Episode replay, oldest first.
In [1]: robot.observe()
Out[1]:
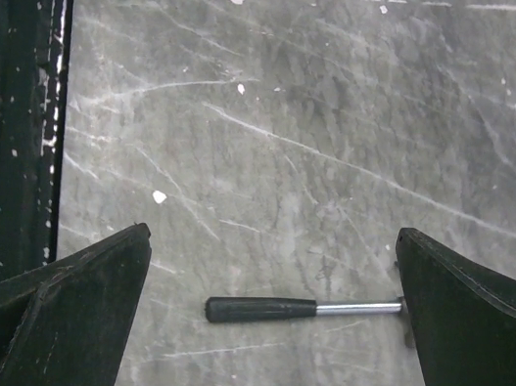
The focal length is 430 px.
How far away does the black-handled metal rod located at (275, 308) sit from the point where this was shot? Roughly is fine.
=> 0.31 metres
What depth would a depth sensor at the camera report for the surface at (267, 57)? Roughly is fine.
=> 0.34 metres
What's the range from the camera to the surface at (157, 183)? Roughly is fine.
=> 0.33 metres
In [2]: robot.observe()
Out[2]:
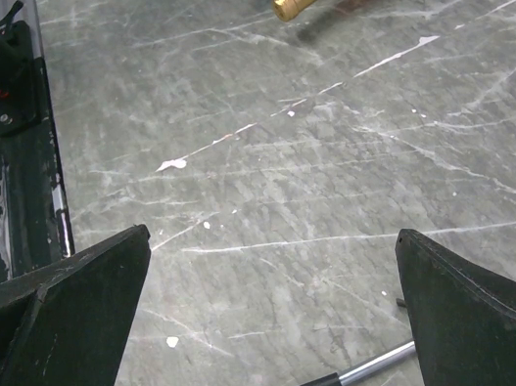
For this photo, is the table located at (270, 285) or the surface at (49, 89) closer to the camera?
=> the table located at (270, 285)
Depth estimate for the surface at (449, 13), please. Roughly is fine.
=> 0.44 metres
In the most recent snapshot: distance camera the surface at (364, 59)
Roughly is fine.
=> 0.44 metres
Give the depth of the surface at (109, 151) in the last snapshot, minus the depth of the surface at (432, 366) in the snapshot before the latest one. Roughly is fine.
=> 0.37 metres
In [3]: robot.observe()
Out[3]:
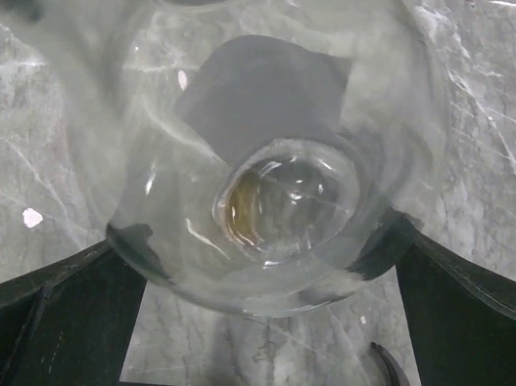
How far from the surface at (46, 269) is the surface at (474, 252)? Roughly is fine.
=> 0.22 metres
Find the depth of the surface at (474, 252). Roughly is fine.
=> 0.24 metres
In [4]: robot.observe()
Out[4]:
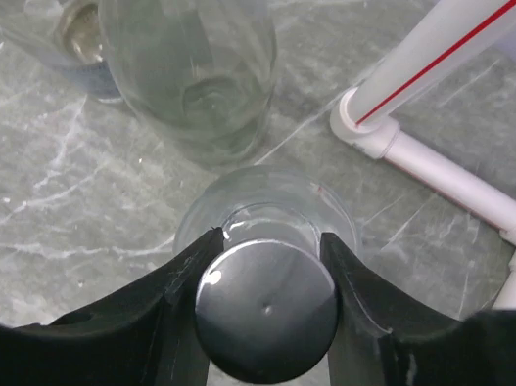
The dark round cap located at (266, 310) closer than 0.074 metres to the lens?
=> no
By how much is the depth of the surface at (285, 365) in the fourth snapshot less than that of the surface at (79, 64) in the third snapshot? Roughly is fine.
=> 0.15 metres
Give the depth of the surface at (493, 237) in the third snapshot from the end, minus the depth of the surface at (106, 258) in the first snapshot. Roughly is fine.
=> 0.21 metres
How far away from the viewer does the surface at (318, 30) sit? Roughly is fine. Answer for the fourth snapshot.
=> 0.35 metres
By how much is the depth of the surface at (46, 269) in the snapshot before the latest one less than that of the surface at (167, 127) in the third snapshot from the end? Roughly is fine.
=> 0.37 metres
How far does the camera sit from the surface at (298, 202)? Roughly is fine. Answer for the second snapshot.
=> 0.39 metres
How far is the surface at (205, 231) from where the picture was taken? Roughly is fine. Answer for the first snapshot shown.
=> 0.33 metres
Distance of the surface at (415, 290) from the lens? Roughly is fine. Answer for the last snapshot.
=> 0.34 metres
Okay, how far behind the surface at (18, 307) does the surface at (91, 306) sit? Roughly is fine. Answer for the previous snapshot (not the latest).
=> 0.03 metres
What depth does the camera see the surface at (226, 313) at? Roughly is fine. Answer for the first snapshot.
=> 0.31 metres
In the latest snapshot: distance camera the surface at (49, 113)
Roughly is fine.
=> 0.34 metres
